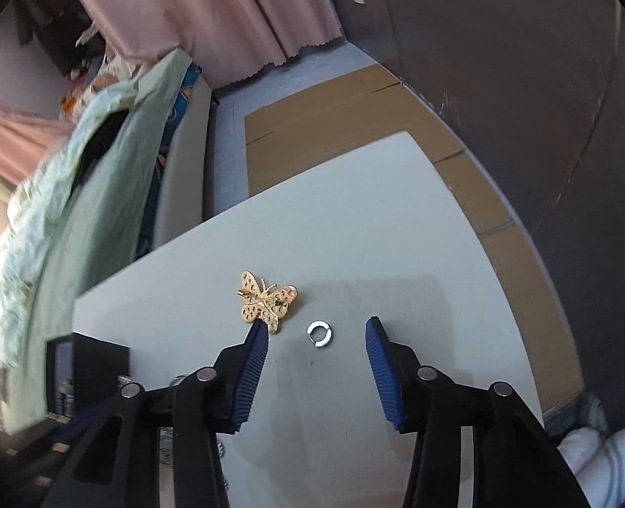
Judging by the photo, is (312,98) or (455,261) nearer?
(455,261)

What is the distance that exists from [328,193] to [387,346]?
0.108 metres

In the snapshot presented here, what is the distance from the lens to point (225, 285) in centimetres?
17.2

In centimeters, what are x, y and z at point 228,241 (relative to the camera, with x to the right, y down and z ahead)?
(-6.1, -0.9, 18.7)

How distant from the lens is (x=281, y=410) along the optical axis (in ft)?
0.413

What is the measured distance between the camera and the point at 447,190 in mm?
140

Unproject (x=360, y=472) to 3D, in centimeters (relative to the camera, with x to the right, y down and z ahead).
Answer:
(2.4, 10.9, 9.8)

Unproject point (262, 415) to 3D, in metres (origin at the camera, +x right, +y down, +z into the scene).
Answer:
(-0.028, 0.090, 0.128)

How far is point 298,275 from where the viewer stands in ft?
0.509

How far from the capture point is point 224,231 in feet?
0.631

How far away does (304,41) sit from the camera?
1.111 meters

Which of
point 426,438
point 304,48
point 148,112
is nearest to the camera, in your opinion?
point 426,438

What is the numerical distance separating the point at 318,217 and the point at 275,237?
0.031 m

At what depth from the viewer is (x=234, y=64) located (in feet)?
3.717

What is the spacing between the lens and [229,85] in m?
1.315

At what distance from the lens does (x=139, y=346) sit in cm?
18.2

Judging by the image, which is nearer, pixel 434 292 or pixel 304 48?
pixel 434 292

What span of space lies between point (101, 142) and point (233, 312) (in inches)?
26.98

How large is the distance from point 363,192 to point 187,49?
4.938 feet

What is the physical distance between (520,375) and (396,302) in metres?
0.078

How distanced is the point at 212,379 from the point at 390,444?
0.296 ft

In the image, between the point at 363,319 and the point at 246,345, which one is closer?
the point at 246,345

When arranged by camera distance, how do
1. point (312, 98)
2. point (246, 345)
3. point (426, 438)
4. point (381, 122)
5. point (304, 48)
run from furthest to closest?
point (304, 48) > point (312, 98) > point (381, 122) > point (246, 345) > point (426, 438)
